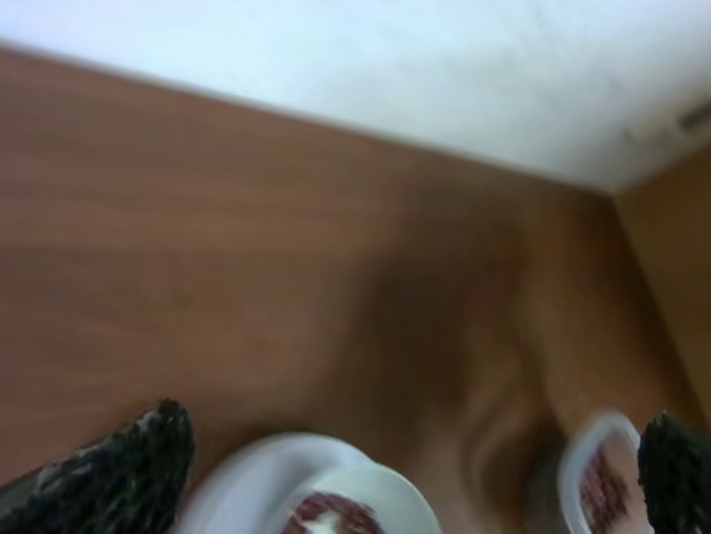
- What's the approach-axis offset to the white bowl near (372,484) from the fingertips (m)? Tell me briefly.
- The white bowl near (372,484) is 0.138 m ahead.
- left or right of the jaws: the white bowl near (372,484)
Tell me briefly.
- Left, that's it.
